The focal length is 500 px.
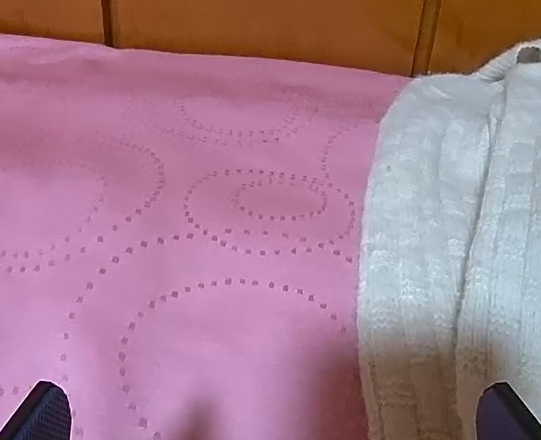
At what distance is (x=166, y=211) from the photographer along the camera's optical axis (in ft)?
0.919

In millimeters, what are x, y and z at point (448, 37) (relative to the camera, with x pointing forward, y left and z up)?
(479, -186, 194)

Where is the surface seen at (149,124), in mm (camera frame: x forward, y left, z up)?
(349, 87, 70)

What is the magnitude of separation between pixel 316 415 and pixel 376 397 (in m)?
0.026

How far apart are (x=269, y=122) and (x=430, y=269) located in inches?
6.53

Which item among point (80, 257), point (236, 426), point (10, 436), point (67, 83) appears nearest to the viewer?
point (10, 436)

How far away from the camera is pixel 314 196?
0.304m

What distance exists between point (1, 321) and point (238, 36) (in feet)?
1.273

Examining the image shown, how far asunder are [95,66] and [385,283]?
0.354 m

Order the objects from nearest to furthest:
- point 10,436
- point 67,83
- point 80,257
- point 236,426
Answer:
1. point 10,436
2. point 236,426
3. point 80,257
4. point 67,83

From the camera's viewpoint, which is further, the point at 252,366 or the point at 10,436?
the point at 252,366

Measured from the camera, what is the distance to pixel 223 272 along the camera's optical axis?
0.248 m

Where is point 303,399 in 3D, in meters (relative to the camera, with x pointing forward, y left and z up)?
(0.195, -0.013, -0.073)

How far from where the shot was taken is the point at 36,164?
310 mm

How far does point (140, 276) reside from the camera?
0.239 m

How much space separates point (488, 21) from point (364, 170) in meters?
0.275

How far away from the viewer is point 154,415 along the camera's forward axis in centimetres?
18.4

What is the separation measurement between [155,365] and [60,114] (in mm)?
248

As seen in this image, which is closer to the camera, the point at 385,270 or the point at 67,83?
the point at 385,270

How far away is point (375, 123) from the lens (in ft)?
1.251

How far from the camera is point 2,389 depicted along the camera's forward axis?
0.598 feet

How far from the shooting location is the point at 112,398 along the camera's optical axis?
187mm

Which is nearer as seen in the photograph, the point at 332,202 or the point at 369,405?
the point at 369,405
